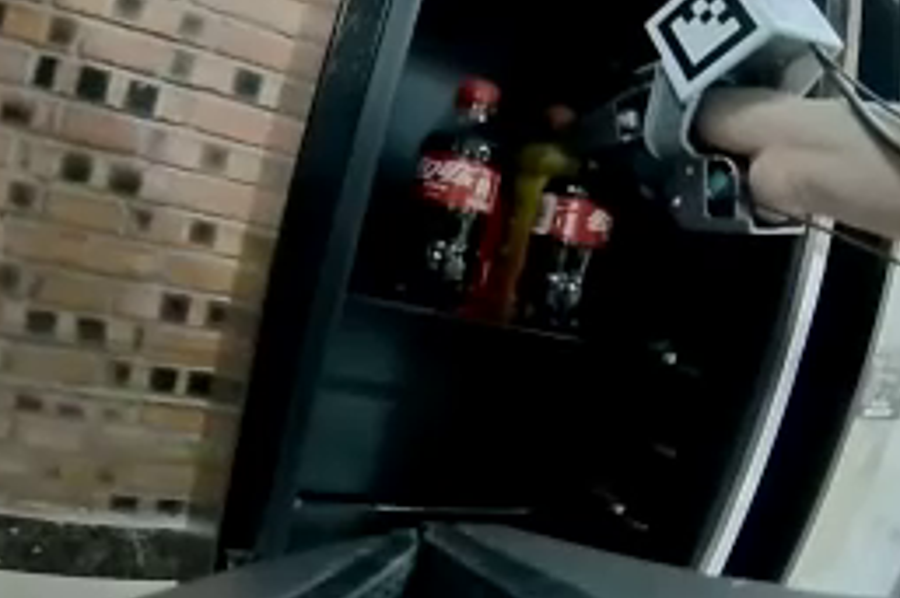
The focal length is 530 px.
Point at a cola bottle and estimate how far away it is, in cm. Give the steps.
Position in the image: (460, 166)
Edges: (442, 309), (470, 80)
Span in the image = √((470 − 442)² + (309 − 80)²) = 231 px
Real span ≈ 16.3 cm
Distance from the camera = focal length × real span ÷ span in the image = 530 × 16.3 ÷ 231 = 37.4 cm
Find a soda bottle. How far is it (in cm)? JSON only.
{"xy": [572, 229], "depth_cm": 39.3}
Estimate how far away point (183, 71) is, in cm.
72.3
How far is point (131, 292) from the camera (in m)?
0.744
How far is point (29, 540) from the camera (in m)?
0.722
